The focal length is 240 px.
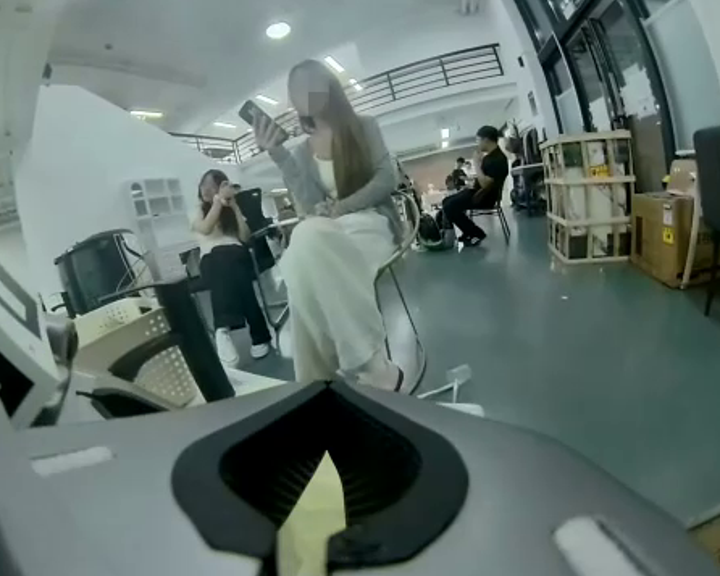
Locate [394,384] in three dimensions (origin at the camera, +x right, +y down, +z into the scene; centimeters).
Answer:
(10.0, 27.3, 67.5)

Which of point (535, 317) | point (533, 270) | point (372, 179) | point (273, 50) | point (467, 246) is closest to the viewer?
point (372, 179)

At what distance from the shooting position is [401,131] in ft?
15.898

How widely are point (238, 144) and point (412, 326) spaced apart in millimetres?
7101

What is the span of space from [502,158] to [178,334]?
9.006 ft

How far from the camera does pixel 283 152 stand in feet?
2.303

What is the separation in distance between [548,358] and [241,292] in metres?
1.432

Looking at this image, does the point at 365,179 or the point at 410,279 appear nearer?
the point at 365,179

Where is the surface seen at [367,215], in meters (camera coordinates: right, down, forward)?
(0.029, -0.263, 0.859)

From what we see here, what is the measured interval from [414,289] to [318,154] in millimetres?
1217

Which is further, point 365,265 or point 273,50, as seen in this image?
point 273,50

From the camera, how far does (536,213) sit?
10.462 feet

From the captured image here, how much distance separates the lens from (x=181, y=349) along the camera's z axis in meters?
0.238

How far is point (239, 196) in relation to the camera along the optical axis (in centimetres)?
145.6

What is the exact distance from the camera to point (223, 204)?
1.331m

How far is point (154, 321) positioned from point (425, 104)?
18.870ft

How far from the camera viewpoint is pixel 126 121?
88.98 inches

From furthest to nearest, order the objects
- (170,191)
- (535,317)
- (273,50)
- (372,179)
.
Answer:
(273,50) → (170,191) → (535,317) → (372,179)

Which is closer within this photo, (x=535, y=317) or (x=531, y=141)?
(x=535, y=317)

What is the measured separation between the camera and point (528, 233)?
7.946 ft

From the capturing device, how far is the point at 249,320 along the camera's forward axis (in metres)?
1.226

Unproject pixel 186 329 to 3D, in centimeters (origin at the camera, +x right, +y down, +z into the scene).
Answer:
(-19.3, 5.2, 23.4)

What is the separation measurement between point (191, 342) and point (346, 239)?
1.433 feet
